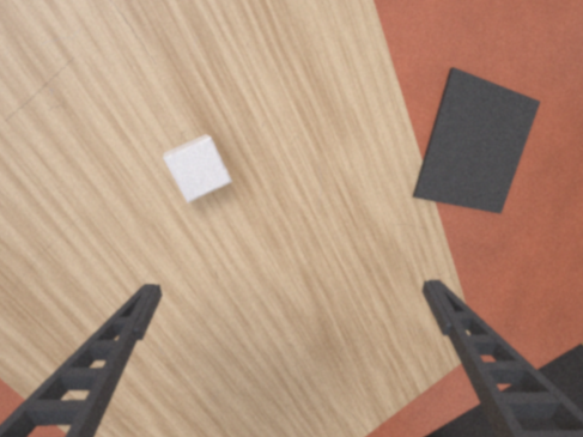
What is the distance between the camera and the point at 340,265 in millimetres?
291

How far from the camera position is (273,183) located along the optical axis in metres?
0.251

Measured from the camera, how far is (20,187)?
0.657ft

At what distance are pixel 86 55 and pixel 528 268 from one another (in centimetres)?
44.1

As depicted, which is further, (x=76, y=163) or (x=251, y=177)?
(x=251, y=177)

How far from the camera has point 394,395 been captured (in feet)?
1.178

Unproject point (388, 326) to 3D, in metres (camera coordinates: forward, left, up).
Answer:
(0.329, -0.092, -0.102)

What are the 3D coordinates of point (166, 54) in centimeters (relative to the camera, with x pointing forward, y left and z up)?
(20.7, 7.5, 9.8)

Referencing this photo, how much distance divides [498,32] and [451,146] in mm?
98

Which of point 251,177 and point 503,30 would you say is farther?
point 503,30

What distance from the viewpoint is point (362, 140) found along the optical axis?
266 millimetres

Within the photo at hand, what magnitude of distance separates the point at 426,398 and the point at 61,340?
0.353 metres

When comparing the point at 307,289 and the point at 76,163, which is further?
the point at 307,289

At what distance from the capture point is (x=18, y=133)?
0.633 feet

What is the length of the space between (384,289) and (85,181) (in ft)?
0.821

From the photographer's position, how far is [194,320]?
260mm

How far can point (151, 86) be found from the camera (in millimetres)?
208
